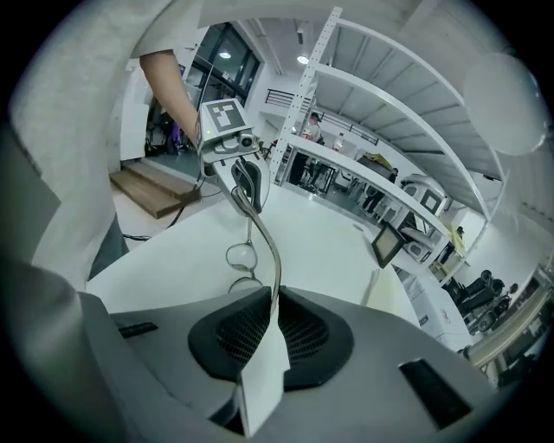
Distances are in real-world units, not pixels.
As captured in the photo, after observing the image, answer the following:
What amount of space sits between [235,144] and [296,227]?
10.28 inches

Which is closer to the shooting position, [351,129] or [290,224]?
[290,224]

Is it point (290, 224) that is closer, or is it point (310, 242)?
point (310, 242)

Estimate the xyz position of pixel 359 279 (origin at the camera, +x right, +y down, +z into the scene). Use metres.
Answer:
(0.189, 0.136, 0.255)

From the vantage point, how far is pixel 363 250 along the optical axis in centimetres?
38.3

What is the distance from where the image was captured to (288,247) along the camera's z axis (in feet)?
0.915

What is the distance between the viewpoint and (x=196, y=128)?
0.595 ft

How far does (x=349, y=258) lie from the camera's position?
0.318 meters

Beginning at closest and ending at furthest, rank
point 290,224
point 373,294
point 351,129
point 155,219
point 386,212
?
point 373,294
point 290,224
point 155,219
point 386,212
point 351,129

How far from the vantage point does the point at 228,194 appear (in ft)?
0.643

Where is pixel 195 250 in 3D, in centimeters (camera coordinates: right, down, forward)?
(-13.2, 4.9, 19.0)

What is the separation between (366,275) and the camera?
275 mm

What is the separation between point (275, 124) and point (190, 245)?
6.533m

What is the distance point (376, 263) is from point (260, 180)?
413 millimetres

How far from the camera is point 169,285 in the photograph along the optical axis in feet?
0.421

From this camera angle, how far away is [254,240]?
26.0 centimetres

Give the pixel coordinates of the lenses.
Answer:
(241,255)

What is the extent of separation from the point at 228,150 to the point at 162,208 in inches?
62.70
